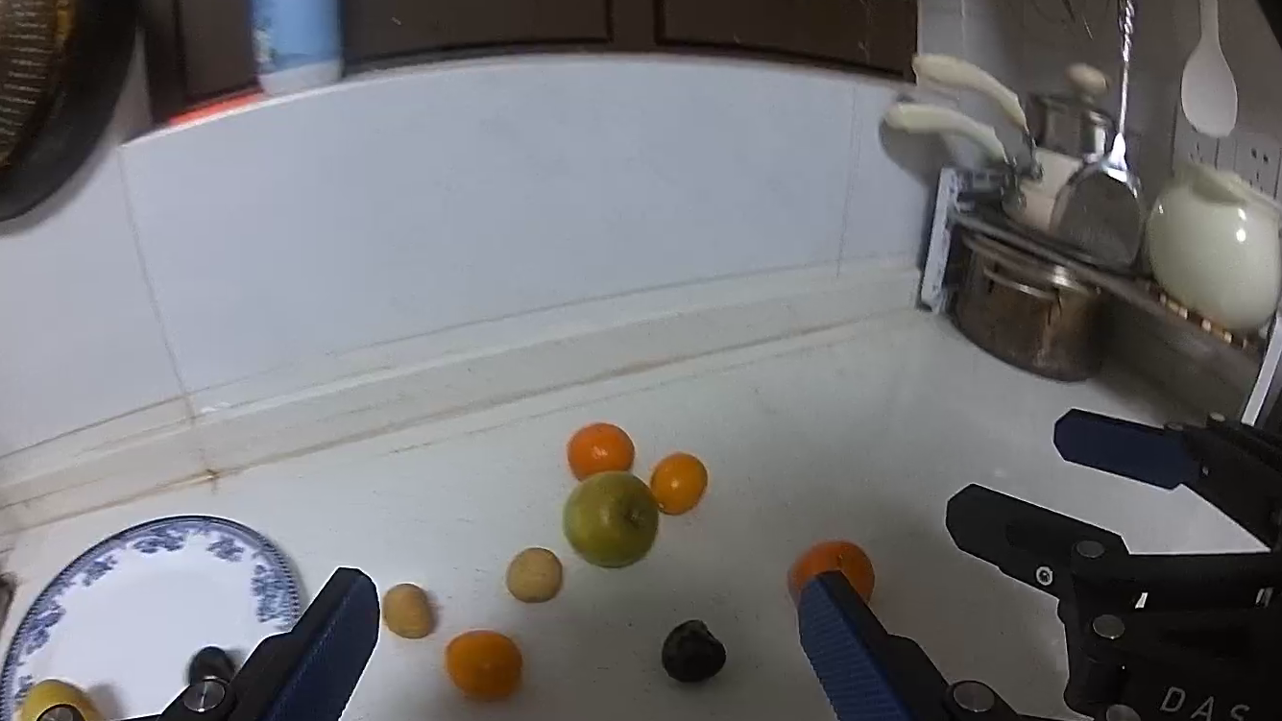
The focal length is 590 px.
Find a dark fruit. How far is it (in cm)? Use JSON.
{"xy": [689, 654], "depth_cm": 23.4}
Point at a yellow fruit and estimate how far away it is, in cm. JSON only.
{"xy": [405, 606], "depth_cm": 25.7}
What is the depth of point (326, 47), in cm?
29.5
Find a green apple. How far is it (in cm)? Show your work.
Location: (614, 511)
Edge pixels: (611, 471), (611, 566)
Size in pixels = 566 - 471 = 95 px
Real size ≈ 4.8 cm
Depth = focal length · real size / size in pixels = 590 · 4.8 / 95 = 29.8 cm
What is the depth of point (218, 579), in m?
0.282
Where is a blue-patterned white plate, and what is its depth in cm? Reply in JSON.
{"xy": [165, 588], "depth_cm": 27.5}
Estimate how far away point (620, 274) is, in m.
0.450
